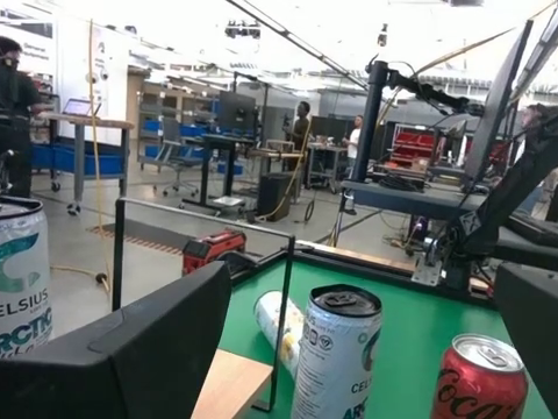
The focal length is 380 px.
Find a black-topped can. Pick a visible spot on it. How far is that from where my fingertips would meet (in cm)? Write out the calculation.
Where the fingertips would meet: pixel (364, 279), depth ≈ 11.0 cm
Black-topped can: pixel (343, 310), depth ≈ 25.9 cm
Ahead = object depth - fingertip depth = 25.9 - 11.0 = 14.9 cm
Right of the fingertips ≈ -0.1 cm
Down from the fingertips ≈ 4.7 cm
Distance = sqrt(ahead^2 + right^2 + down^2) = sqrt(14.9^2 + (-0.1)^2 + 4.7^2) = 15.6 cm
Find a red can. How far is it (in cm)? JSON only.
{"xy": [483, 383], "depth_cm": 26.3}
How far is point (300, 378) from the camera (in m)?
0.276
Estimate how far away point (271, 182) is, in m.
4.615
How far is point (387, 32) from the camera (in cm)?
459.3
